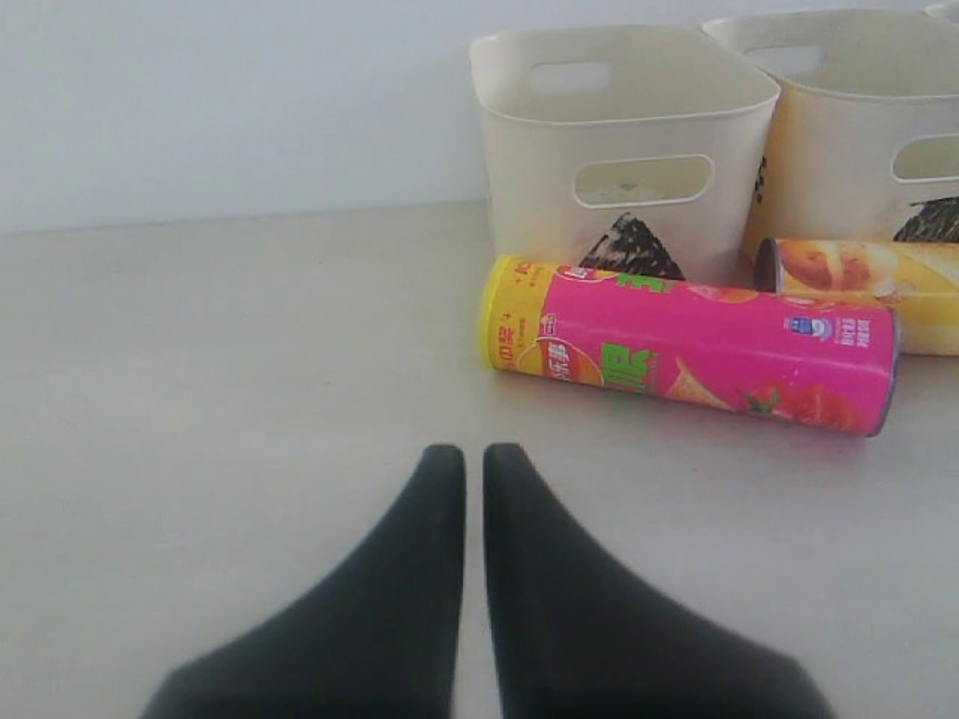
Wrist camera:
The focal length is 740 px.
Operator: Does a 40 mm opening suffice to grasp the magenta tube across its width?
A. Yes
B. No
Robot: B
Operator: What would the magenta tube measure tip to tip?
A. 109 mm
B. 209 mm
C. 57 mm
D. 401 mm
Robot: B
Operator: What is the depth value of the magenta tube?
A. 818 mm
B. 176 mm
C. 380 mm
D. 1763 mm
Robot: C
